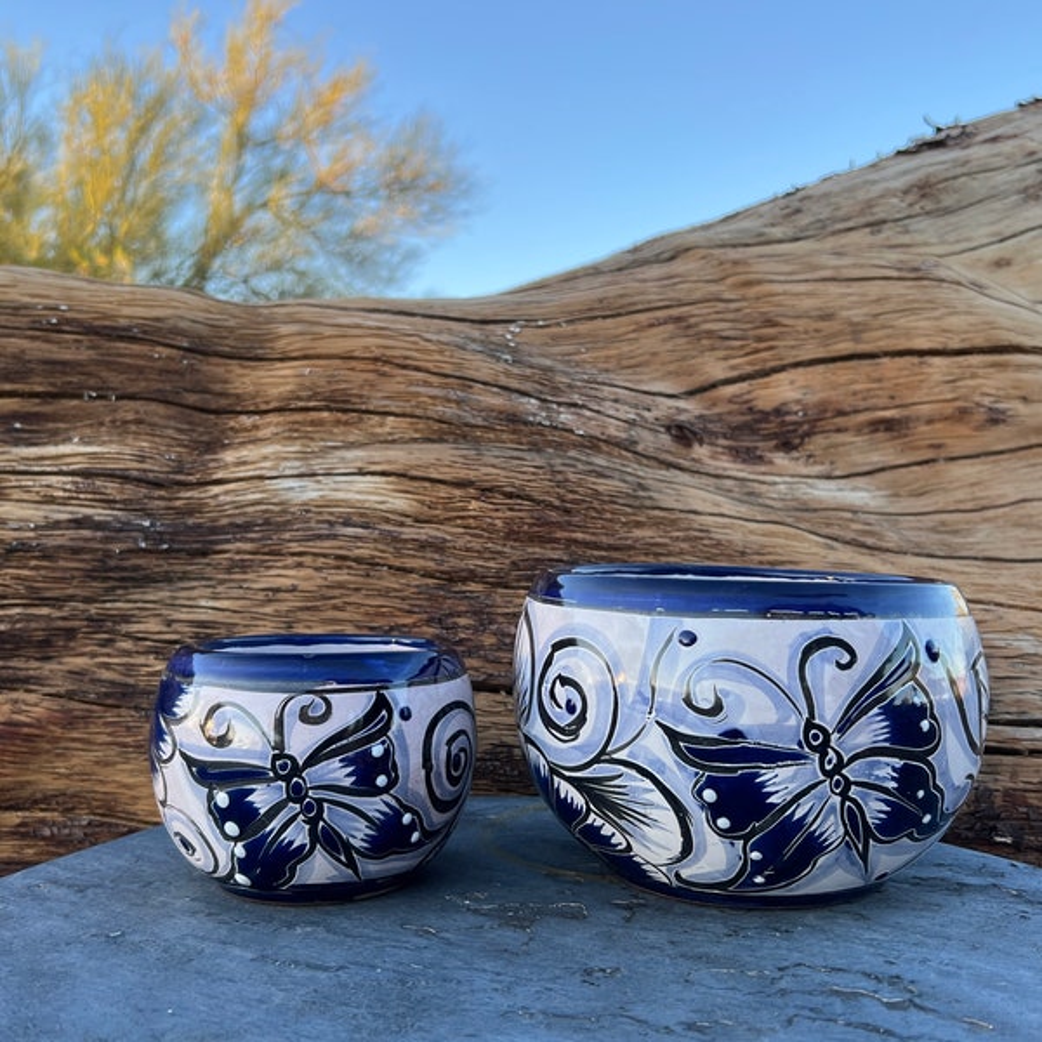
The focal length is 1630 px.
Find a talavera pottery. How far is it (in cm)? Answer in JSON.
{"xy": [751, 725], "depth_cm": 67.6}
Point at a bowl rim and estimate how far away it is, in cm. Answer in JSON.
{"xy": [747, 593], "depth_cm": 68.8}
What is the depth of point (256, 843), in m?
0.71
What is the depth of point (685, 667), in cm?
68.5
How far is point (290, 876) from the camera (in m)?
0.72
